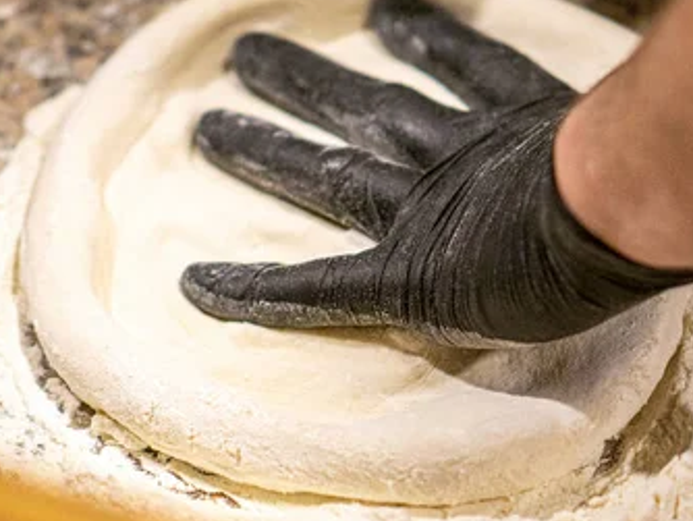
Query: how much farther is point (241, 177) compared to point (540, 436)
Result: Close to 9.9 cm.
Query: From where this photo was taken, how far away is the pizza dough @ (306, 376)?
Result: 55.5 cm or so.
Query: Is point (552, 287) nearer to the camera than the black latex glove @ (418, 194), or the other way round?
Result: Point (552, 287) is closer.
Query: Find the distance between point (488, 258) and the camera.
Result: It's about 50.0 cm away.
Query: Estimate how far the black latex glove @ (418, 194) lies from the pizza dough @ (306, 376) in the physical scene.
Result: It comes to 7.7 cm.
